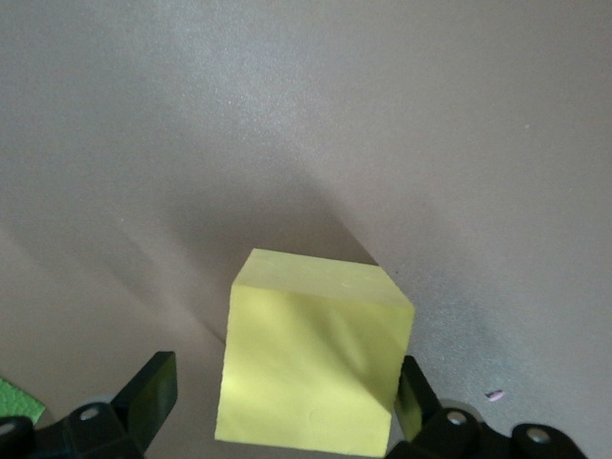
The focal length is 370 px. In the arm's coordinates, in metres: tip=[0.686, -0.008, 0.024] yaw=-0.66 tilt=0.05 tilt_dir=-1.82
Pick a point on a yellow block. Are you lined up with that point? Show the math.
Yellow block: pixel (319, 327)
Where the gripper would land: (285, 373)
Gap right in the picture ≈ 0.014 m
Gap up in the picture ≈ 0.035 m
Picture right, in the arm's axes = (cos(yaw), sin(yaw)) = (cos(-0.66), sin(-0.66)) = (0.790, -0.613)
Picture up, in the arm's axes = (-sin(yaw), cos(yaw)) = (0.613, 0.790)
Move = gap right × picture right + gap up × picture up = 0.014 × (0.790, -0.613) + 0.035 × (0.613, 0.790) = (0.033, 0.019) m
Goal = tip + move = (0.686, -0.008) + (0.033, 0.019) = (0.719, 0.011) m
Length of the move = √(0.033² + 0.019²) = 0.038 m
Lined up (within 0.02 m)? 0.038 ≥ 0.02, so no
